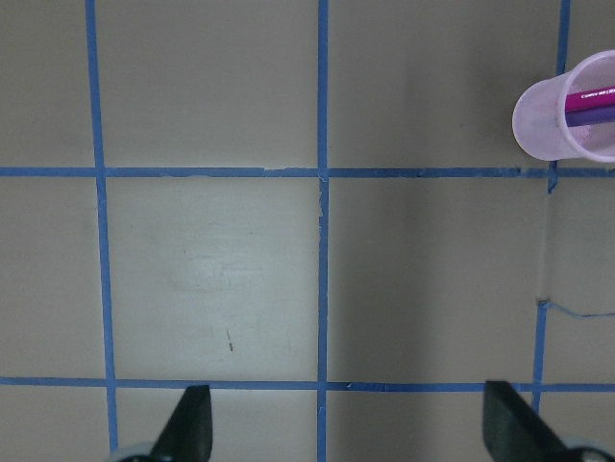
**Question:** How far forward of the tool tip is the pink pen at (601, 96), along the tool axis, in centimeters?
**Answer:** 24.9 centimetres

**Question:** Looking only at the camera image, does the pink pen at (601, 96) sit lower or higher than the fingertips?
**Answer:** higher

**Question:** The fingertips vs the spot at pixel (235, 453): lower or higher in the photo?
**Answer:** higher

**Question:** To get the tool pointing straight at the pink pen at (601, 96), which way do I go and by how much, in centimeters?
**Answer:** 24.0 centimetres to the right / 15.0 centimetres up

